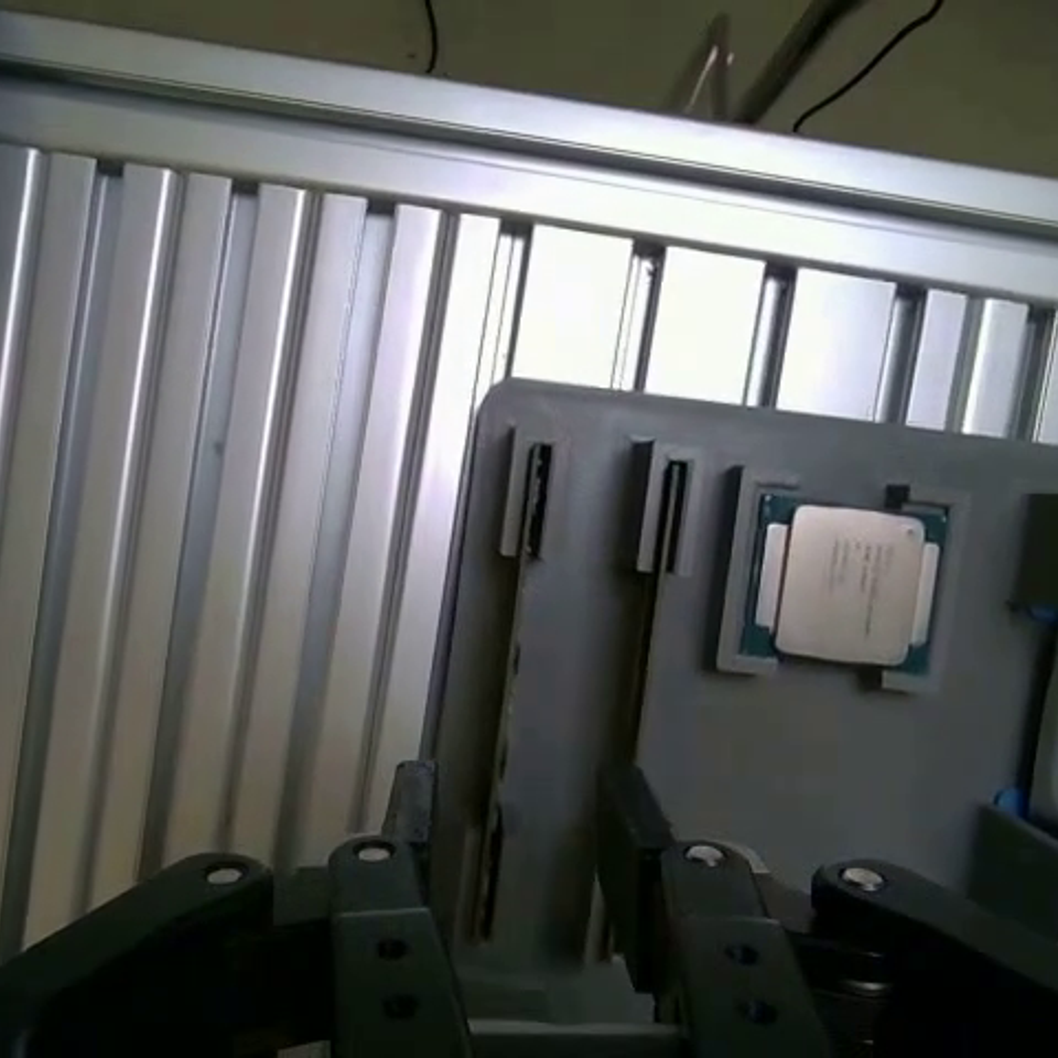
Would the square silver processor chip go between two walls 0.9 inches apart? (Y/N)
N
I'd like the distance from the camera to the square silver processor chip. No need to be exact.
~9 inches
